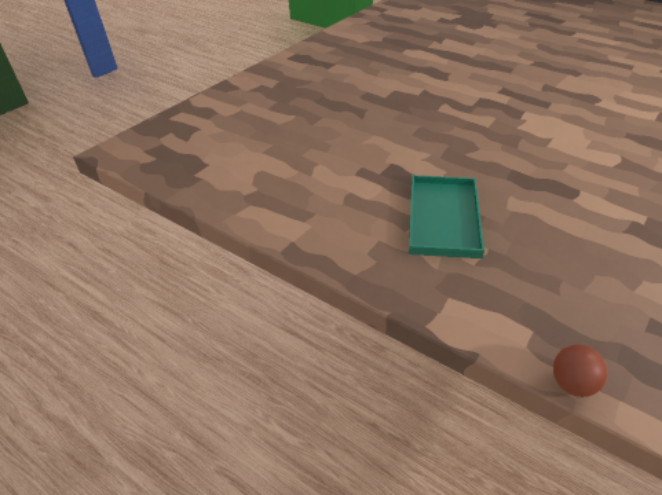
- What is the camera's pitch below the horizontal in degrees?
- 44 degrees
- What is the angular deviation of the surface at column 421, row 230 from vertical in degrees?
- 90 degrees
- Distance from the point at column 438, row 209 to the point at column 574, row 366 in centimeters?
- 26.0 cm
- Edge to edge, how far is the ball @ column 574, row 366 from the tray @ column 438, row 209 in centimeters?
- 14.3 cm
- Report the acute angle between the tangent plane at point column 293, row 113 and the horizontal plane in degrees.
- 0 degrees
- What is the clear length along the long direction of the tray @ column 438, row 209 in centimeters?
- 12.8 cm
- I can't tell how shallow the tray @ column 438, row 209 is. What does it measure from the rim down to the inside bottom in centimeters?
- 1.0 cm
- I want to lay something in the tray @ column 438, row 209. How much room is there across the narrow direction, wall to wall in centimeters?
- 7.6 cm
